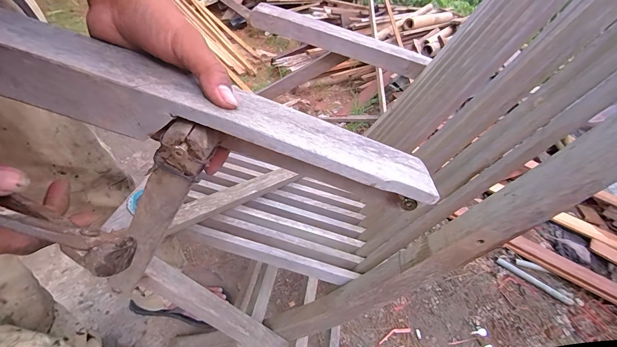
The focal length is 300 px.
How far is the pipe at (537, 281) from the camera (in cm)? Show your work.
Edge pixels: (496, 259), (573, 305)
Physical size ≈ 29.7 cm
Size in the image = sqrt((573 - 496)^2 + (305 - 259)^2) = 90 px
Distance = focal length * physical size / size in the image = 300 * 29.7 / 90 = 99.0 cm
